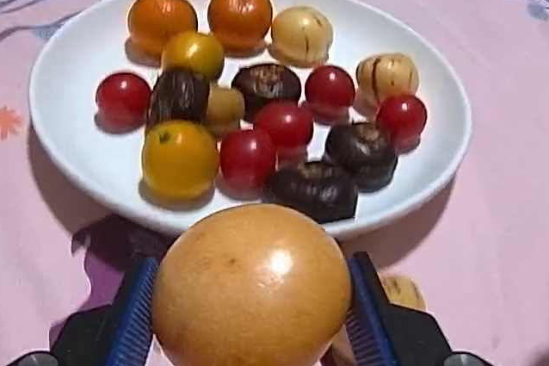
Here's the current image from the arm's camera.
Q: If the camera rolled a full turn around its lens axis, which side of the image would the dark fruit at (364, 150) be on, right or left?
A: right
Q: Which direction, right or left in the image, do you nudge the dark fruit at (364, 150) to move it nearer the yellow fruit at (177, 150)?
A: left
